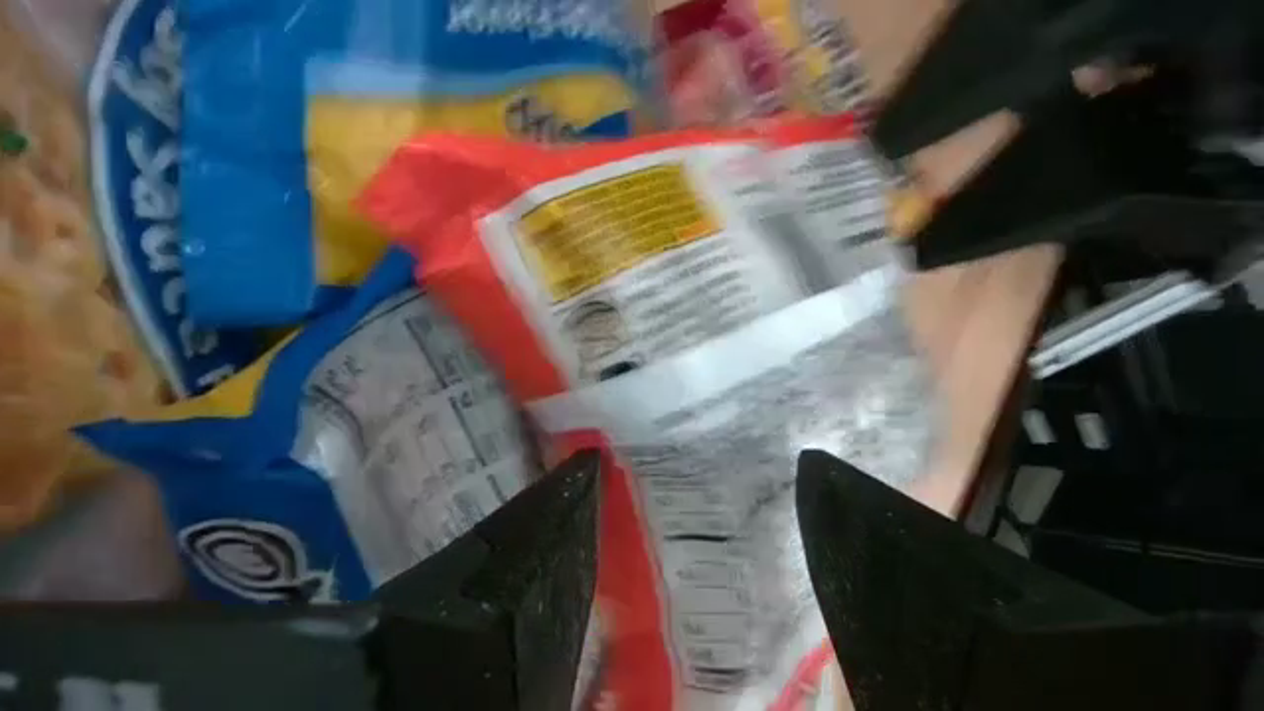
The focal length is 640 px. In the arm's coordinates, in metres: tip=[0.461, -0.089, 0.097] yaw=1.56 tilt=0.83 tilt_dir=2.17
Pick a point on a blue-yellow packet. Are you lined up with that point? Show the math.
Blue-yellow packet: at (259, 218)
Spot straight below the gripper: (696, 474)
Gap right in the picture ≈ -0.061 m
Gap up in the picture ≈ 0.040 m
Picture right, in the arm's axes = (cos(yaw), sin(yaw)) = (cos(1.56), sin(1.56)) = (0.011, 1.000)
Picture up, in the arm's axes = (-sin(yaw), cos(yaw)) = (-1.000, 0.011)
Move = gap right × picture right + gap up × picture up = -0.061 × (0.011, 1.000) + 0.040 × (-1.000, 0.011) = (-0.041, -0.061) m
Goal = tip + move = (0.461, -0.089) + (-0.041, -0.061) = (0.420, -0.150) m
Length of the move = √((-0.041)² + (-0.061)²) = 0.073 m
Lined up (within 0.02 m)? 0.073 ≥ 0.02, so no
